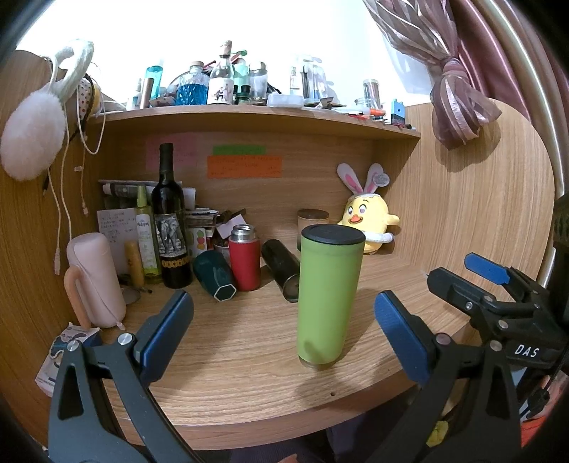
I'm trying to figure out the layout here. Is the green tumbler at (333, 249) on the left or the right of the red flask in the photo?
right

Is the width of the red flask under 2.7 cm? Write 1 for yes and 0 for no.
0

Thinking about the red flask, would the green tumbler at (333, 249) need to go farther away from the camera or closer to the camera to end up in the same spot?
farther

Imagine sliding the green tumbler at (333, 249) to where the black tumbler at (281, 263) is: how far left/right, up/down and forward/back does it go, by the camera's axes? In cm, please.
4.9 cm to the left, then 4.6 cm down, then 24.8 cm forward

